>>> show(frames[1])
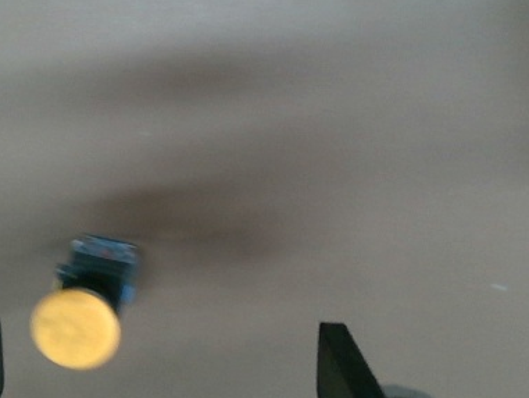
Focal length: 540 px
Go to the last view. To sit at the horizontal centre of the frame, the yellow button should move right.
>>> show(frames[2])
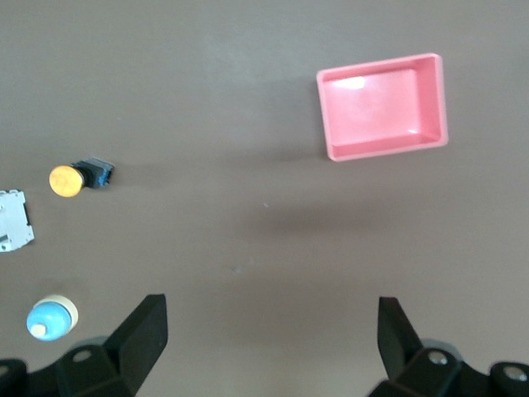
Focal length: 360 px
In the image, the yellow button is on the left.
